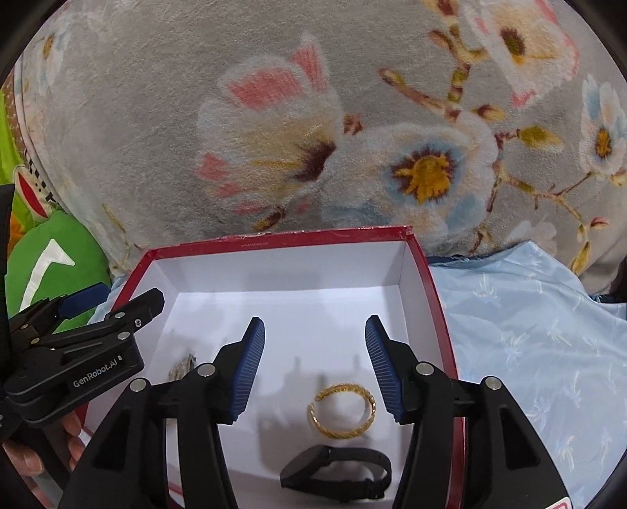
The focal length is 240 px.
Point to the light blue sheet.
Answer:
[529, 333]

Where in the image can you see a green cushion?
[47, 259]

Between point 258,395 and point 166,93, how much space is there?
1.078 feet

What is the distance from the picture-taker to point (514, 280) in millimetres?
247

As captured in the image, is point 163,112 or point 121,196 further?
point 121,196

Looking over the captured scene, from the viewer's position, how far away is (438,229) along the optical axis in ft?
0.918

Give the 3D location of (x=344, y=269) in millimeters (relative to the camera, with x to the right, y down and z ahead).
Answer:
(32, 7, 269)

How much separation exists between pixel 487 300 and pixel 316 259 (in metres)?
0.218

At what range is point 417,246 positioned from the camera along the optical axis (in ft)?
0.675

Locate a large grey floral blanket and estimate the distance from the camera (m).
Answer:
(314, 118), 0.200 m

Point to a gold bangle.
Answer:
(343, 411)

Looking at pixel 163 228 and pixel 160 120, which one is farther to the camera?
pixel 163 228

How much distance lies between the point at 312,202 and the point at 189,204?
169mm

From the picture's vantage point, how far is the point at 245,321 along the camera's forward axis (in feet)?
0.919

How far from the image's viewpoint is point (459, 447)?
0.302 ft

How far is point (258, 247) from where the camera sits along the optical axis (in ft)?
0.834

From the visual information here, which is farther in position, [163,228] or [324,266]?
[163,228]

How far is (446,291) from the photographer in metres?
0.264

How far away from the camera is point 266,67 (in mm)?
160

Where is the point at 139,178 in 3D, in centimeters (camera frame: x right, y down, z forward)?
(-24.4, -11.8, 25.8)

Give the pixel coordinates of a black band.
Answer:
(341, 474)

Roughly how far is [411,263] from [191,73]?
0.946 feet
